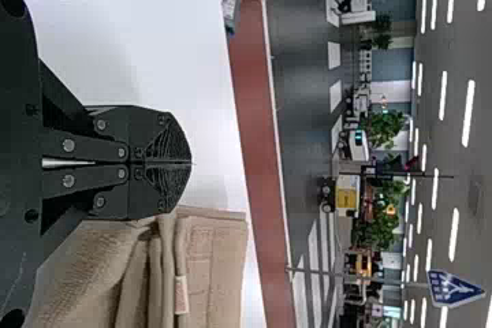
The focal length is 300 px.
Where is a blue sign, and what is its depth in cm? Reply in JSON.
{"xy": [453, 291], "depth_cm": 282.8}
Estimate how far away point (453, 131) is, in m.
6.761
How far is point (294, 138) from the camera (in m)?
3.869
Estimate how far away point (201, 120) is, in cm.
32.4
